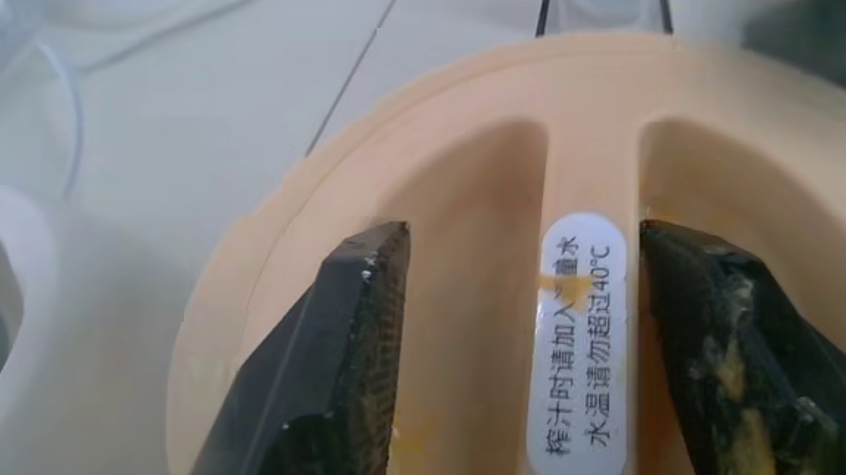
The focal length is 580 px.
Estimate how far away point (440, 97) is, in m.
0.12
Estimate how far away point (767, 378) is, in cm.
6.1
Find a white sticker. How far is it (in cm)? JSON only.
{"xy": [577, 347], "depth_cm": 8.4}
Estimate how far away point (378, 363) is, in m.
0.08
